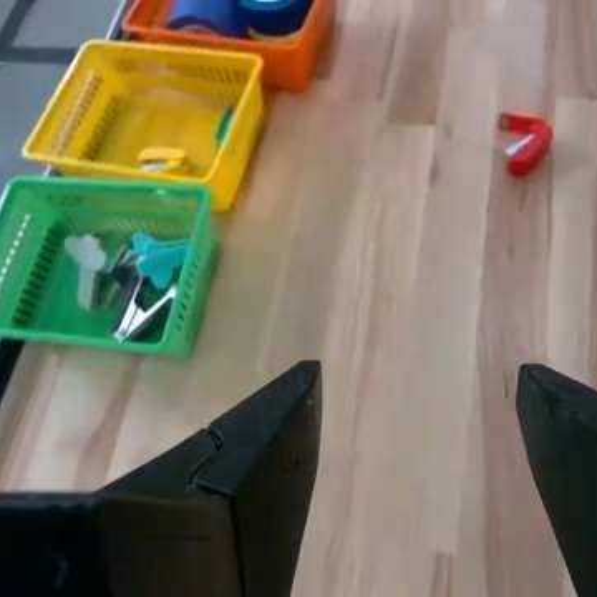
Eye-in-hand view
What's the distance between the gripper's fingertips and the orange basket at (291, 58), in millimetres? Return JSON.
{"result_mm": 367}
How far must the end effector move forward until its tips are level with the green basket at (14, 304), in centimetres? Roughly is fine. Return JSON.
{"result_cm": 25}
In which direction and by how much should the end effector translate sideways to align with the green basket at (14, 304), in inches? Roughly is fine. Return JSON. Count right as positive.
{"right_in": -10}
